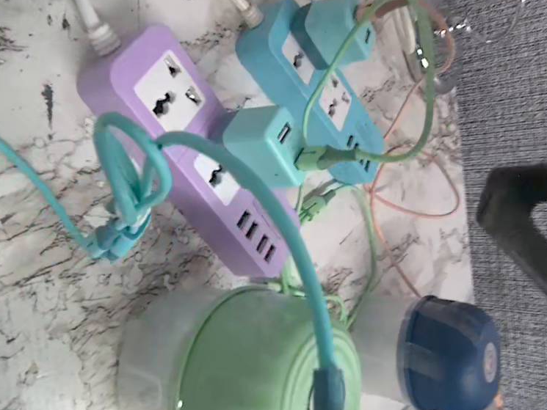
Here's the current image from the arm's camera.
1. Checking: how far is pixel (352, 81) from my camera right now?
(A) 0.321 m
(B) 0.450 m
(B)
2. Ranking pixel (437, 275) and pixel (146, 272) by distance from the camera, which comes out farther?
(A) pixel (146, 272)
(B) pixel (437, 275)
(B)
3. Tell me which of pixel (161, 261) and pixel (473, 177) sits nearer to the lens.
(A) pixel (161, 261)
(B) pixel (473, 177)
(A)
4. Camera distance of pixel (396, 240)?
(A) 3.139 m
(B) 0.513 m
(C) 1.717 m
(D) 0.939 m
(B)
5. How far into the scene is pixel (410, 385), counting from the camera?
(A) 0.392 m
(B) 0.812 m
(A)
